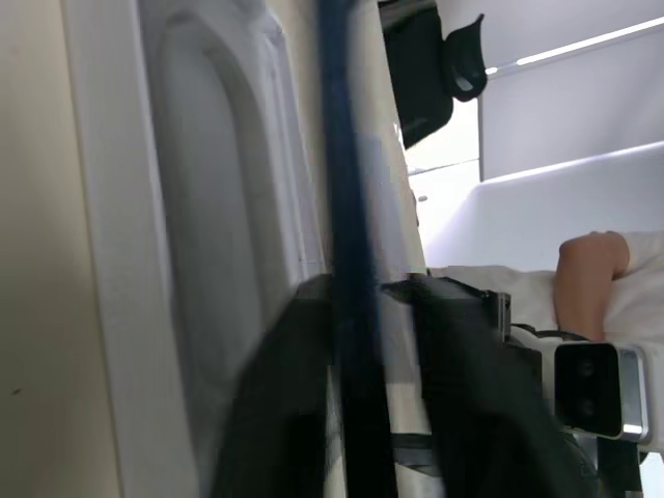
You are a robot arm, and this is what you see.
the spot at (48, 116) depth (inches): 3.8
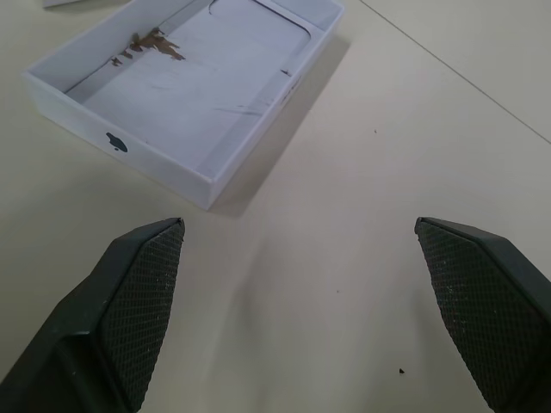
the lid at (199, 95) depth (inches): 8.2
